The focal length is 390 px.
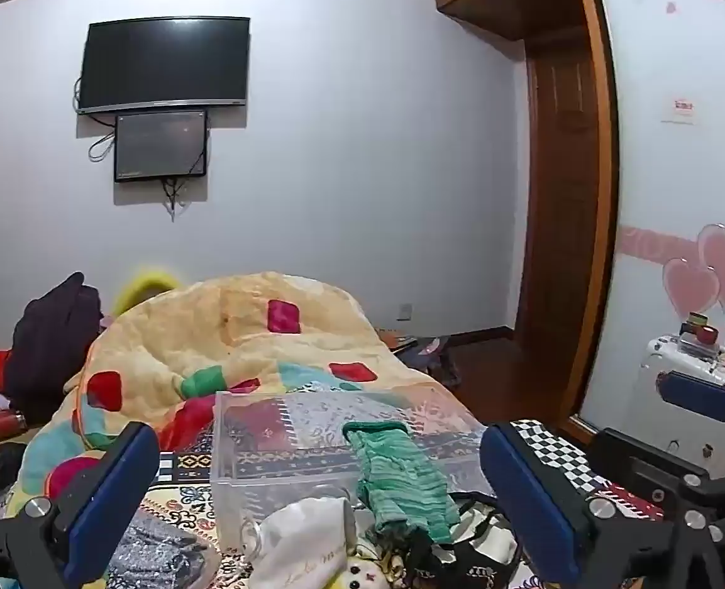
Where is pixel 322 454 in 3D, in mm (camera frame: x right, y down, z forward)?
(-43, 181, 411)

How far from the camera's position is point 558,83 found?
187.8cm

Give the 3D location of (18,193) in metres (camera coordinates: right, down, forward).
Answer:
(-1.466, -0.476, 1.135)

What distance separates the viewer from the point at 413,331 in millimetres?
2237

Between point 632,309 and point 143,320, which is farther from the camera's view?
point 632,309

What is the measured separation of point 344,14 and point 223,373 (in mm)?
1827

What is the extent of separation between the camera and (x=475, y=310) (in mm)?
2421

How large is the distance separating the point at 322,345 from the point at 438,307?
1.49 metres

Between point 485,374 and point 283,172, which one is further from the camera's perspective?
point 485,374

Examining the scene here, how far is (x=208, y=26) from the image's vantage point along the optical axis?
129.1 cm

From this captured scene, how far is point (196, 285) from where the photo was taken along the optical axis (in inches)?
36.39

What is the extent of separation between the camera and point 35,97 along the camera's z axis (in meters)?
1.06

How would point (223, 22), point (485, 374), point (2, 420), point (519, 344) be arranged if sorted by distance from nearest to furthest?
point (2, 420), point (223, 22), point (485, 374), point (519, 344)

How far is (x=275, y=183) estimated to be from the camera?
5.516 feet

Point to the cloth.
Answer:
(402,476)

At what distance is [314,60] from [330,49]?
11.2cm

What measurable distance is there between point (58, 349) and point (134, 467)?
2.903ft

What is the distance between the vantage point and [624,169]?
3.655 ft
